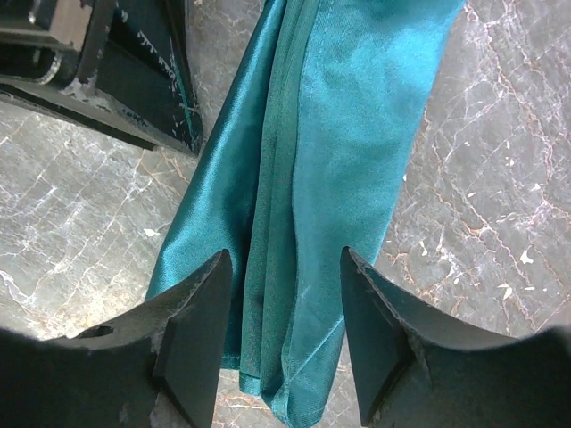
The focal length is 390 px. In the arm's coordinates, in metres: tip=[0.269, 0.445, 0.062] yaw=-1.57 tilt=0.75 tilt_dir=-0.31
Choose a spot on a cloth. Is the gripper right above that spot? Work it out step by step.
Cloth: pixel (290, 198)
Where the gripper would land: (270, 242)
Offset right in the picture ≈ 0.009 m
Offset up in the picture ≈ 0.019 m
Picture right, in the arm's axes = (cos(yaw), sin(yaw)) = (cos(-1.57), sin(-1.57)) = (0.001, -1.000)
Picture up, in the arm's axes = (-sin(yaw), cos(yaw)) = (1.000, 0.001)
Move = offset right × picture right + offset up × picture up = 0.009 × (0.001, -1.000) + 0.019 × (1.000, 0.001) = (0.019, -0.009) m
Goal = tip + move = (0.269, 0.445) + (0.019, -0.009) = (0.288, 0.436) m
Distance to move = √(0.019² + (-0.009)²) = 0.021 m
Lined up (within 0.02 m)? 0.021 ≥ 0.02, so no
